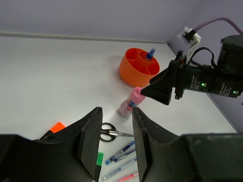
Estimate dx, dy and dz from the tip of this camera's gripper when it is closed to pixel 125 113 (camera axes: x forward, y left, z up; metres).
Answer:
(0.332, -0.014, -0.050)

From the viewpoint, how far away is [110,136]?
441mm

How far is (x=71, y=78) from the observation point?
510 mm

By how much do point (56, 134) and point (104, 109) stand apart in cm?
41.0

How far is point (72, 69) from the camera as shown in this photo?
533mm

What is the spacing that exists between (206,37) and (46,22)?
0.789 m

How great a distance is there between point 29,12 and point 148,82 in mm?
494

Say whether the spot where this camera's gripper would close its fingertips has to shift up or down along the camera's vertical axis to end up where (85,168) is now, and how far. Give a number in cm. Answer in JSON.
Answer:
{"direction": "down", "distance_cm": 2.7}

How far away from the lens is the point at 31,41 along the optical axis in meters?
0.539

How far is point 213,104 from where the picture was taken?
754mm

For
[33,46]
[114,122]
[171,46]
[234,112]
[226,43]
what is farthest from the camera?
[171,46]

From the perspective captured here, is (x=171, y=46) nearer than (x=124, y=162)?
No

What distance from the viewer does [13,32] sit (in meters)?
0.547

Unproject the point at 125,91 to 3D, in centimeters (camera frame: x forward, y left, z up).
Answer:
(56.9, -1.0, 0.5)

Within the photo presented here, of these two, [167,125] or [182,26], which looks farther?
[182,26]

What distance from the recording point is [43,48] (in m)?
0.539

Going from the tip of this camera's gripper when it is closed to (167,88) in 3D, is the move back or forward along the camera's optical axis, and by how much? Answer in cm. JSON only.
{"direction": "forward", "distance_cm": 17.6}

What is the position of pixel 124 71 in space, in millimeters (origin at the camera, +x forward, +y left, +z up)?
(558, -8, 81)

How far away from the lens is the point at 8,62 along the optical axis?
45.5 centimetres

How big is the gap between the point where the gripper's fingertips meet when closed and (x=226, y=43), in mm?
235

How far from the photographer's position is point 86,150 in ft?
0.283

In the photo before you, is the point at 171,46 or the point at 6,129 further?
the point at 171,46

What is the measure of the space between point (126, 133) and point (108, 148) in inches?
3.08

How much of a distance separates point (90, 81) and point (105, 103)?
3.98 inches

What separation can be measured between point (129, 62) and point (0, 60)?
1.347 feet

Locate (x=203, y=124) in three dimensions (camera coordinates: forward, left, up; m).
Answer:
(0.636, -0.349, -0.134)

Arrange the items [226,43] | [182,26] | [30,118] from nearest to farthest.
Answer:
[226,43] < [30,118] < [182,26]
